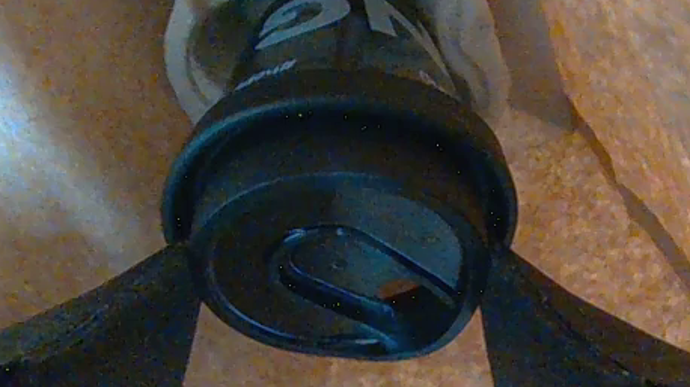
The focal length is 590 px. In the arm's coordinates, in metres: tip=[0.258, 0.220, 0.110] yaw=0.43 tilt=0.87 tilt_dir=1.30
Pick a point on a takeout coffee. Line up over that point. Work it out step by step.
Takeout coffee: pixel (344, 222)
Going straight down, the gripper lands at: (340, 247)
Error right in the image ≈ -0.010 m
Error up in the image ≈ 0.014 m
Image right, in the arm's axes = (cos(yaw), sin(yaw)) = (cos(0.43), sin(0.43)) = (0.909, 0.417)
Image up, in the arm's axes = (-sin(yaw), cos(yaw)) = (-0.417, 0.909)
Move = error right × image right + error up × image up = -0.010 × (0.909, 0.417) + 0.014 × (-0.417, 0.909) = (-0.015, 0.009) m
New position = tip + move = (0.258, 0.220) + (-0.015, 0.009) = (0.243, 0.229) m
Distance to move = √((-0.015)² + 0.009²) = 0.017 m
Lined up before the move (within 0.02 m)? 0.017 < 0.02, so yes
